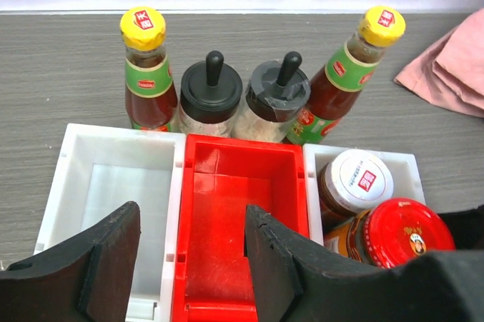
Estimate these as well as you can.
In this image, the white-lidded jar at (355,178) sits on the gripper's right.
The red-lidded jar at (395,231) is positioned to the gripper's right.
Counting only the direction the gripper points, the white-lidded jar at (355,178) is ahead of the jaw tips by 9.7 centimetres.
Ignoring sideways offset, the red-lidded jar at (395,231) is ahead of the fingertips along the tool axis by 2.9 centimetres.
